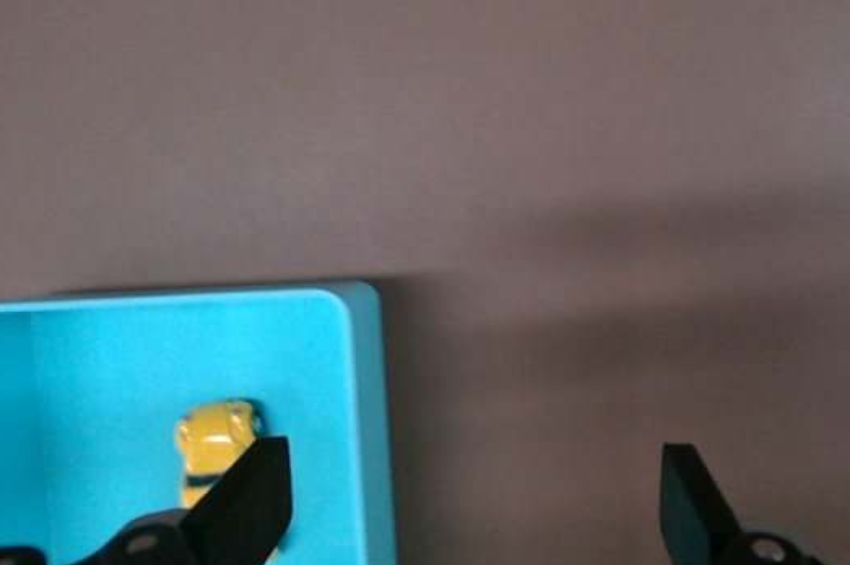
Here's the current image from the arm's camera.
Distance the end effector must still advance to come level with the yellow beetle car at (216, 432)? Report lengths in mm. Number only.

205

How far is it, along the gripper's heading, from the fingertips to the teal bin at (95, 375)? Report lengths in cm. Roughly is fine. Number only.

23

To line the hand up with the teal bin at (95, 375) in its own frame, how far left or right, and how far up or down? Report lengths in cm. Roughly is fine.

26 to the left / 4 down

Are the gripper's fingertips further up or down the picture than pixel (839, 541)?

up

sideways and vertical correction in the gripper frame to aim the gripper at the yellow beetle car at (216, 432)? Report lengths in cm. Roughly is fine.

17 to the left / 7 down

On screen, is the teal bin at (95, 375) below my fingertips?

no

